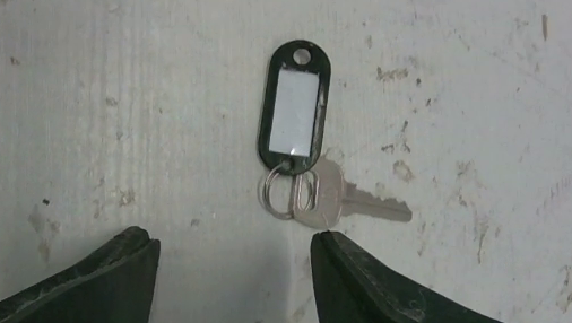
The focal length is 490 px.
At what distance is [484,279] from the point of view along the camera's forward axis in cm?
21.0

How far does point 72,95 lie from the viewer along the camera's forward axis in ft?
0.476

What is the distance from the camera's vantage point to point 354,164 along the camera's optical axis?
188mm

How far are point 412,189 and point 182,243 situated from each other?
0.094 metres

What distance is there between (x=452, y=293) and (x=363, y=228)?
5.0 centimetres

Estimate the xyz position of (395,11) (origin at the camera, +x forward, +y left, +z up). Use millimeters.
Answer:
(205, -43, 60)

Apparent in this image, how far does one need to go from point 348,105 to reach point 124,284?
0.113 m

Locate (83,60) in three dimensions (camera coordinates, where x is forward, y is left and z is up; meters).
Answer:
(0.147, 0.063, 0.031)

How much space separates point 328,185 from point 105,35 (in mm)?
92

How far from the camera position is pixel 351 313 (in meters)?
0.095

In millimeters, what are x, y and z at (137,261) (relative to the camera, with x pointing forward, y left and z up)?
(119, 37, -25)

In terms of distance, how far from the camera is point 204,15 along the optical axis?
16.7 centimetres

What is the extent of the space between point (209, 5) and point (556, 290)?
19.5 centimetres

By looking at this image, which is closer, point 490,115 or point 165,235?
point 165,235

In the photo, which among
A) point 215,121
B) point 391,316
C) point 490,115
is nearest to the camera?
point 391,316

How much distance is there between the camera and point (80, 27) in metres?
0.148

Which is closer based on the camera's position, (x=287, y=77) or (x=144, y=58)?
(x=144, y=58)

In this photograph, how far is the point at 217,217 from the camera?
0.161 metres

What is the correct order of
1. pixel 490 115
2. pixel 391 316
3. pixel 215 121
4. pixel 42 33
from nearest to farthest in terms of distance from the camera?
pixel 391 316 < pixel 42 33 < pixel 215 121 < pixel 490 115

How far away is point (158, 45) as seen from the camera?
0.159 meters

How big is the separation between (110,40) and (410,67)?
11.8 centimetres

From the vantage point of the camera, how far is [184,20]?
6.46 inches

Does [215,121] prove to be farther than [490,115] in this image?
No
